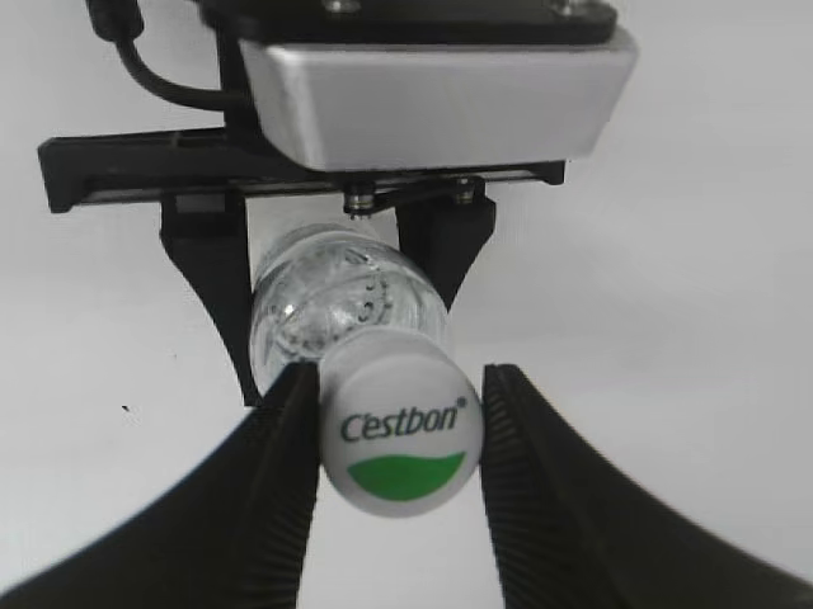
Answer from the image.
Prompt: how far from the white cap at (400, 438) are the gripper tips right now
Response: approximately 1.2 cm

